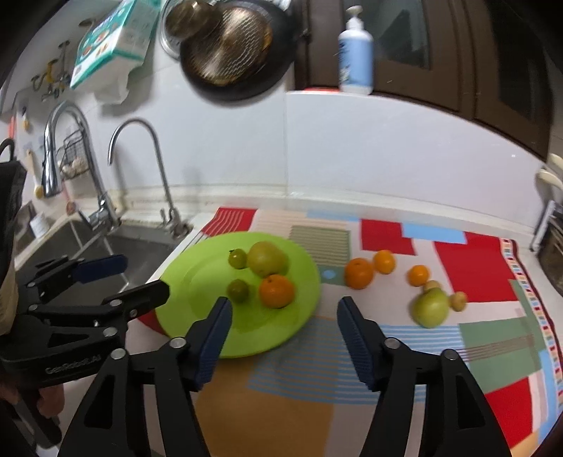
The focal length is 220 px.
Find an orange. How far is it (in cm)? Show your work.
Pixel: (276, 291)
Edge pixels: (258, 291), (294, 291)
Apparent size = 294 - 258 = 36 px
True size ~ 4.1 cm
Depth = focal length * true size / apparent size = 220 * 4.1 / 36 = 25.1 cm
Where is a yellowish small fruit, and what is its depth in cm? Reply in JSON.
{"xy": [458, 300], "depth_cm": 21.8}
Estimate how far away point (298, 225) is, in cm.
40.5
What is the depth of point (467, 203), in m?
0.341
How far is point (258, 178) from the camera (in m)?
0.429
